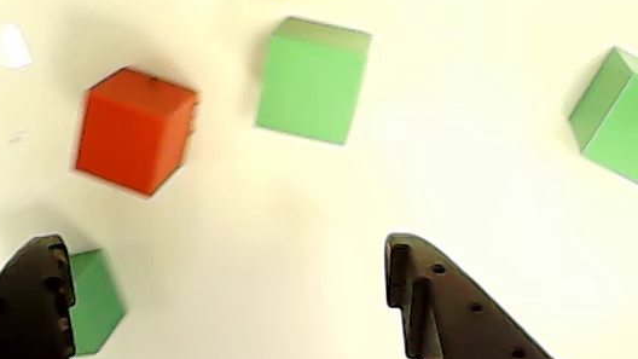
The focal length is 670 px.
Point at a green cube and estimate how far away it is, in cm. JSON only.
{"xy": [314, 61], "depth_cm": 14.7}
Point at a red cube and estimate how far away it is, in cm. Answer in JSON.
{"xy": [137, 127], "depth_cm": 15.1}
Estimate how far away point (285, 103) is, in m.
0.151
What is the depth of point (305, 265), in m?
0.187
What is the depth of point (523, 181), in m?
0.167
